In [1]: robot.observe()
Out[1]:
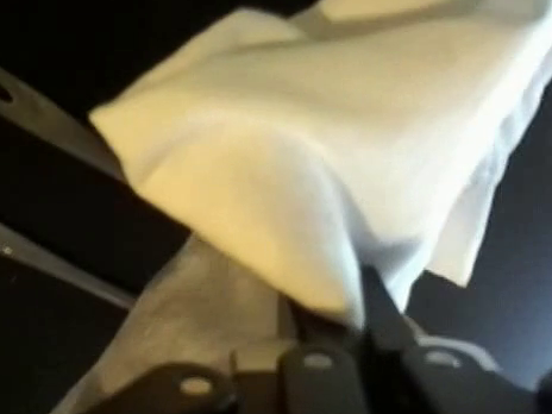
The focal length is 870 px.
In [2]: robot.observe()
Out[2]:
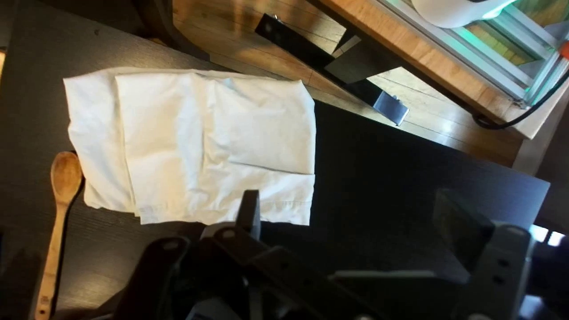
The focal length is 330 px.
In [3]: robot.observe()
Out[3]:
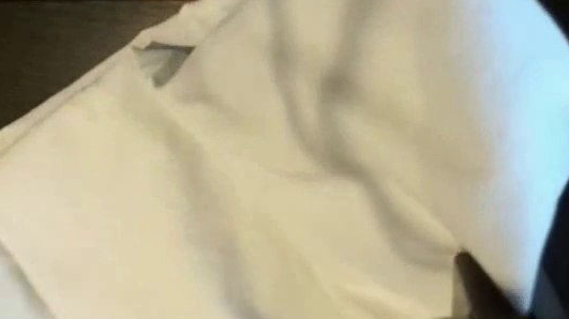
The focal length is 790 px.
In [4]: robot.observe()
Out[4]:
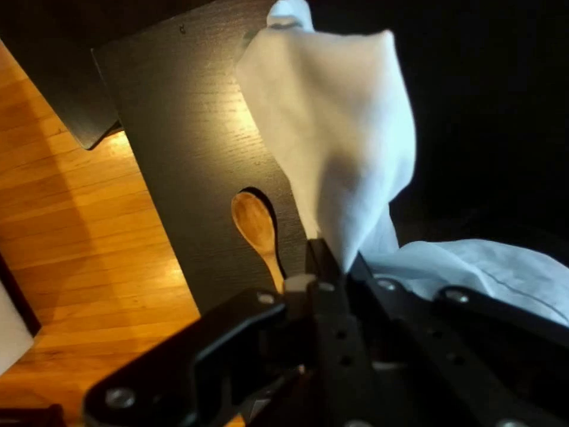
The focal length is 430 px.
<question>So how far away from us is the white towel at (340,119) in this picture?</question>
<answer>approximately 6 inches</answer>
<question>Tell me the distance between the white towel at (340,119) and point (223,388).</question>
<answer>approximately 4 inches</answer>
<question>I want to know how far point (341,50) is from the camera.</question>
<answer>approximately 6 inches</answer>
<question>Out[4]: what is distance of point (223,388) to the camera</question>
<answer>approximately 4 inches</answer>
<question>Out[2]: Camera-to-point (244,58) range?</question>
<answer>approximately 51 inches</answer>
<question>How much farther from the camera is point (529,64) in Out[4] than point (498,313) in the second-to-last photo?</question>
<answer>11 inches</answer>
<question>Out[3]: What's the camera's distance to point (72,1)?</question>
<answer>approximately 14 inches</answer>
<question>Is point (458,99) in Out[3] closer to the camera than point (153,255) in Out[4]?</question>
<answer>yes</answer>
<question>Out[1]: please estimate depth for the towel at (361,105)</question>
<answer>approximately 6 inches</answer>
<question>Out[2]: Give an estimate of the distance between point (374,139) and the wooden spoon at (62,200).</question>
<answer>approximately 21 inches</answer>
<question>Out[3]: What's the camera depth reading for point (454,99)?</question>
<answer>approximately 6 inches</answer>
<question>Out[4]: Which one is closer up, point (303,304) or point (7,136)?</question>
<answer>point (303,304)</answer>
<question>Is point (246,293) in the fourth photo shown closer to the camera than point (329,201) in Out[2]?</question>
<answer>yes</answer>
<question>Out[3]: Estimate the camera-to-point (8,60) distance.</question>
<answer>approximately 14 inches</answer>
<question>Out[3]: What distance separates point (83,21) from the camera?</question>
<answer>approximately 14 inches</answer>
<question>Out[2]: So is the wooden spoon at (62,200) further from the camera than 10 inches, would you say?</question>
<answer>yes</answer>
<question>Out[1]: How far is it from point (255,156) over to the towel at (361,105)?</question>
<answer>approximately 1 inch</answer>
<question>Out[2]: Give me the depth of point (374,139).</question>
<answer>approximately 22 inches</answer>
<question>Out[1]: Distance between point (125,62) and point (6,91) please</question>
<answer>approximately 2 inches</answer>
